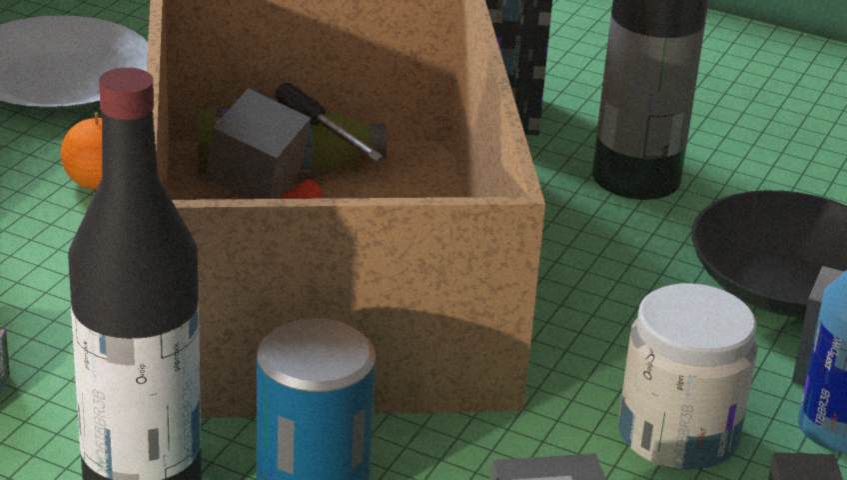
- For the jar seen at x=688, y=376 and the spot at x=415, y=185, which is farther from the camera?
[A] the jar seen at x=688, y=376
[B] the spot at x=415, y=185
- B
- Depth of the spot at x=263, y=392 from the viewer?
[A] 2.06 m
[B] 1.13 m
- B
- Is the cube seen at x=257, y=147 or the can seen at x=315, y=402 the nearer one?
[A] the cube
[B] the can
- B
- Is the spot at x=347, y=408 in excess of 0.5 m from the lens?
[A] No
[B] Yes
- B
